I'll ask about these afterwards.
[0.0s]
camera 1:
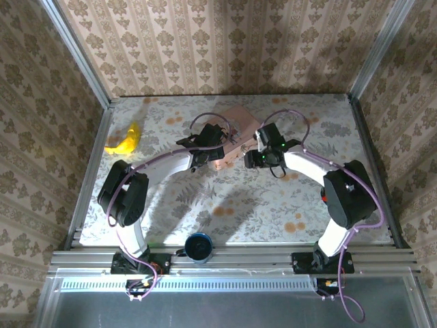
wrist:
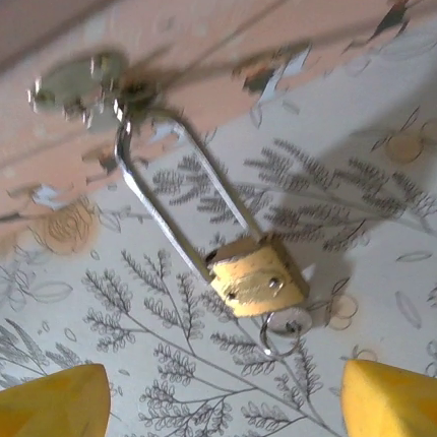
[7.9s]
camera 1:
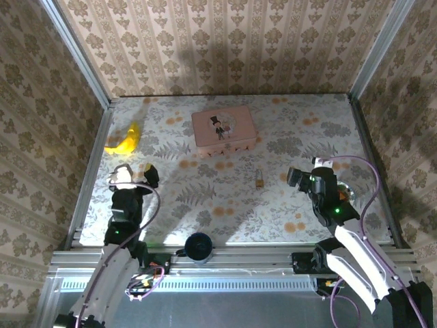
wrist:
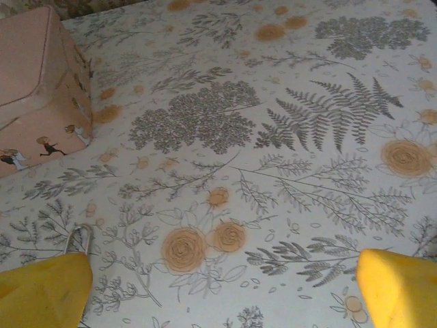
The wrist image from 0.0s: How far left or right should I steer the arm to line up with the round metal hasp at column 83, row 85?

32 mm to the left or so.

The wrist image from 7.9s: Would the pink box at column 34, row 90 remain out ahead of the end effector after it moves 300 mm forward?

No.

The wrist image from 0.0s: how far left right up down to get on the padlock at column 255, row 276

Move 11 mm to the right and 3 mm up.

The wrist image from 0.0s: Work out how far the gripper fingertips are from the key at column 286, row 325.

Around 60 mm, I'd say.

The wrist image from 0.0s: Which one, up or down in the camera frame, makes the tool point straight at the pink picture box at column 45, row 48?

Move up in the image.

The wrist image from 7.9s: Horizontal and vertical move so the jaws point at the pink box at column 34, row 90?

Shift it 170 mm to the left and 31 mm up.

